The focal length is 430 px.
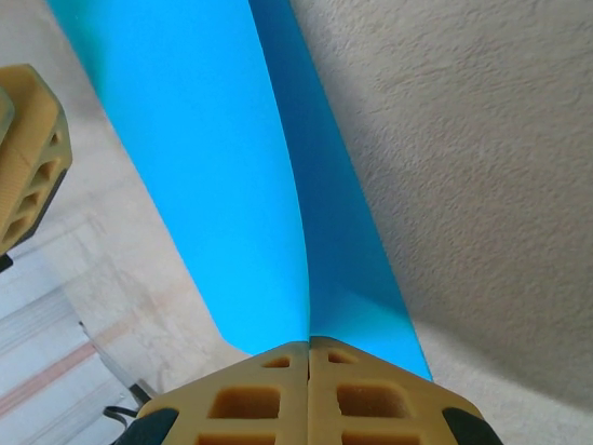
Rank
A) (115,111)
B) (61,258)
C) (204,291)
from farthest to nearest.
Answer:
(61,258) → (204,291) → (115,111)

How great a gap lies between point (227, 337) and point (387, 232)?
127 mm

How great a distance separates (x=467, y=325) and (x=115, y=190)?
0.578 ft

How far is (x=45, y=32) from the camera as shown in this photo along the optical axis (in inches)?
6.61

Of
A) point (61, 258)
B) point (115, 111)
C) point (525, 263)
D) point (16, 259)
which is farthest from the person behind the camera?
point (16, 259)

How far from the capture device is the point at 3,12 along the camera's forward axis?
0.193 m

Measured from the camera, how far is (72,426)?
28.58 inches

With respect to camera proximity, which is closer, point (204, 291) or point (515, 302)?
point (515, 302)

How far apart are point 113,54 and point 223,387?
0.109 meters

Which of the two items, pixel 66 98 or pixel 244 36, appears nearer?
pixel 244 36

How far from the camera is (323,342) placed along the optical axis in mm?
88

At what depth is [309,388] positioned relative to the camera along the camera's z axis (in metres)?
0.071

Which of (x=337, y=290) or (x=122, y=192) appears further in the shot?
(x=122, y=192)

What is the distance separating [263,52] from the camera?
0.082 m

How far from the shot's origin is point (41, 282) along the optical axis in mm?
655

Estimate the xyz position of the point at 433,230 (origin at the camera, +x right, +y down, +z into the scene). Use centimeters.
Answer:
(2.5, 0.1, 7.8)

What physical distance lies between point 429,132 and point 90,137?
0.173m

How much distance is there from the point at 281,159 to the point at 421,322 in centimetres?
4.8

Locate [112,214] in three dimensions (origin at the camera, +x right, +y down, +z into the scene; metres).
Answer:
(-0.098, -0.004, 0.229)

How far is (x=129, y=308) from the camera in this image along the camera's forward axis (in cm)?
32.8

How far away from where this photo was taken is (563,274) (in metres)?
0.064

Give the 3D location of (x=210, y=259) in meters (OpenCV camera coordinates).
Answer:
(-0.032, 0.014, 0.159)

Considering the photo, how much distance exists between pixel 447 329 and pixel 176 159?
0.308 ft
